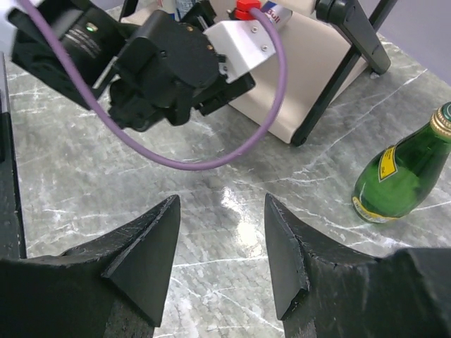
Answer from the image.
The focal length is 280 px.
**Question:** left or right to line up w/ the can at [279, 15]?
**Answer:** Right

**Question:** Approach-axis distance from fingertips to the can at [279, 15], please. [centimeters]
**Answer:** 43.4cm

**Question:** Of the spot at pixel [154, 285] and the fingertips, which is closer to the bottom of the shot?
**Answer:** The spot at pixel [154, 285]

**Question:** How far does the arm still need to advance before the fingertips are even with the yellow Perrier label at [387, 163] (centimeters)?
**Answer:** 10.1cm

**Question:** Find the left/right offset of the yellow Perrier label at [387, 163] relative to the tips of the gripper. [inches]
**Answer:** 6.4in right

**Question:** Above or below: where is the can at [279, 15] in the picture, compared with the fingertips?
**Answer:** Above

